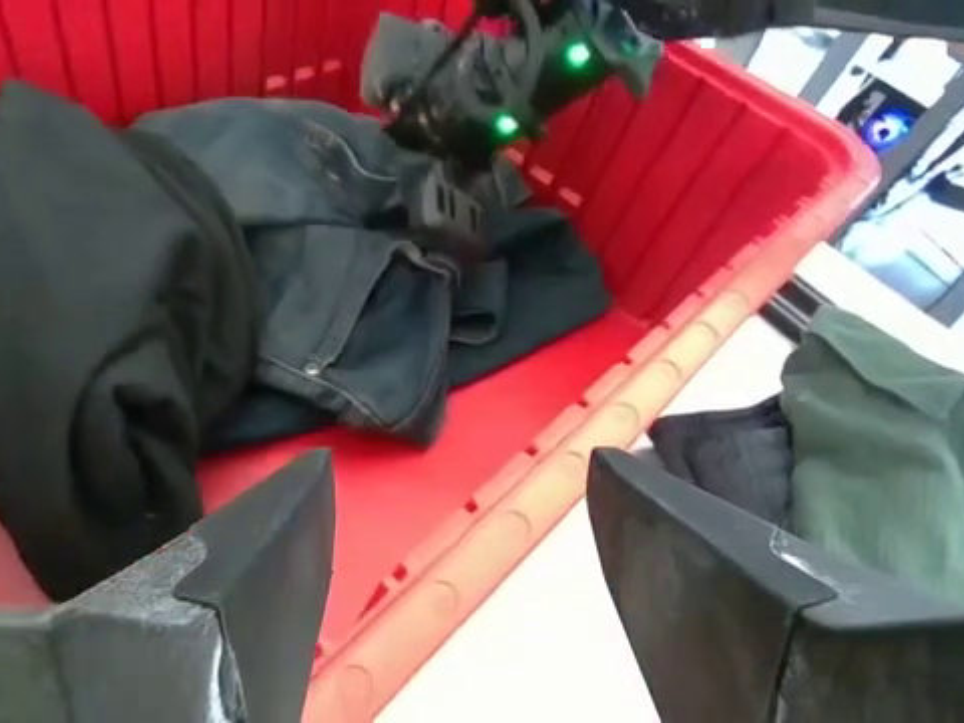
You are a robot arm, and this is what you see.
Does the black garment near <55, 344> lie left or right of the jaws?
left
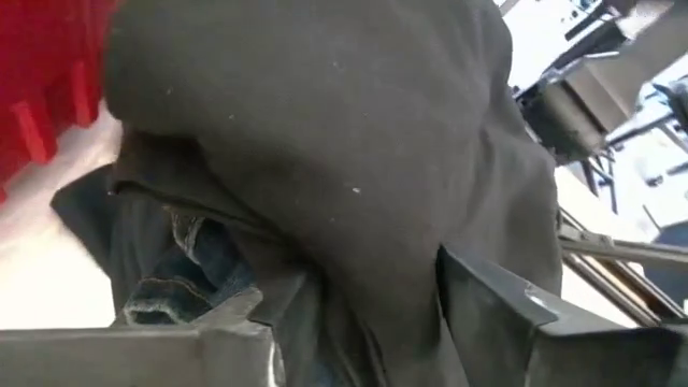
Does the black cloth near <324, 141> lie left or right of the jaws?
left
